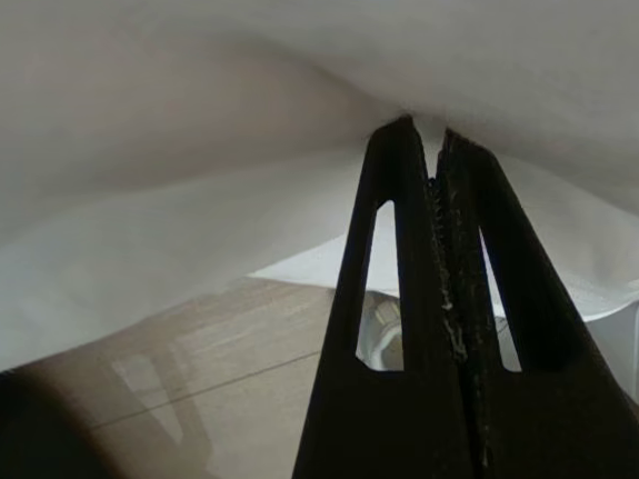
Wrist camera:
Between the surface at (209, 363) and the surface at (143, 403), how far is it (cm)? Around 7.5 centimeters
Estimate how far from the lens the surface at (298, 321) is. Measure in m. Around 0.717 meters
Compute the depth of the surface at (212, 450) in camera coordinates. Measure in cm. Around 76.6 centimeters
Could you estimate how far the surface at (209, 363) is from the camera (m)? Around 0.723 meters
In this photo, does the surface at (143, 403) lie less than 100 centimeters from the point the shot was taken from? Yes
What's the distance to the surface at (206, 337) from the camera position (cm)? Around 71.1 centimeters
